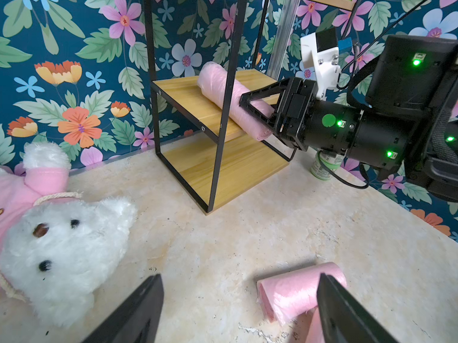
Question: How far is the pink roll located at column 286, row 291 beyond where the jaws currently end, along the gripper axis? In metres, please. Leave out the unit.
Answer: 0.123

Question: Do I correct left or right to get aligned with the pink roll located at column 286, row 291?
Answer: right

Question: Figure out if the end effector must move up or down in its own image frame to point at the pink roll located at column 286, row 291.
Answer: down

